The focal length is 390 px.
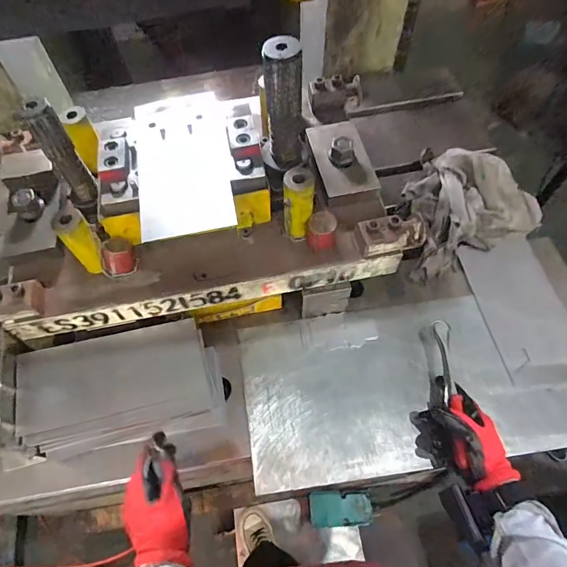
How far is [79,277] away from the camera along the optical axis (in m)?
0.561

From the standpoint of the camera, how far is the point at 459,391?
55.4 cm

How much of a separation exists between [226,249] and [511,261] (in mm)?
516

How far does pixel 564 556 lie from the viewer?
38.3 cm

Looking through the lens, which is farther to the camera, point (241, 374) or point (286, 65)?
point (241, 374)

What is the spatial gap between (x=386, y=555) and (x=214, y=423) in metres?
0.940

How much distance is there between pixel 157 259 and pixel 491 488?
1.746 ft

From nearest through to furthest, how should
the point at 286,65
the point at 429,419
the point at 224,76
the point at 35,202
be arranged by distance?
the point at 286,65, the point at 429,419, the point at 35,202, the point at 224,76

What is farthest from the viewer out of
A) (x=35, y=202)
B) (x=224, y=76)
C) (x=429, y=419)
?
(x=224, y=76)

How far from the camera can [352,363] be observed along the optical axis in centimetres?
61.5

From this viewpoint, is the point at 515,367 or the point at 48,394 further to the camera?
the point at 515,367

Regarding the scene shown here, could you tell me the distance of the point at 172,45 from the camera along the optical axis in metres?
1.735

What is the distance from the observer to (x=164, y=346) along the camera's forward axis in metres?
0.591

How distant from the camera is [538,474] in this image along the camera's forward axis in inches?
62.72

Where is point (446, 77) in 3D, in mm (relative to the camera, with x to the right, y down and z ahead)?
(383, -477, 1004)

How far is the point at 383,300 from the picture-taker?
0.688 meters

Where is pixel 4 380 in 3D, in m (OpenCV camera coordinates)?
(-0.374, 0.132, 0.497)

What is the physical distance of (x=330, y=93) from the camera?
726 mm

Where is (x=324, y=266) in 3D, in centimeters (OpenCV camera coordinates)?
(5.7, -1.9, 56.7)

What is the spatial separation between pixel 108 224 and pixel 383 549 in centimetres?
122.9

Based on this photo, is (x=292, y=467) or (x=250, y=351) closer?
(x=292, y=467)

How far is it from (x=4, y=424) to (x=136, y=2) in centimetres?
172.6

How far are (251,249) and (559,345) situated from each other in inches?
20.59
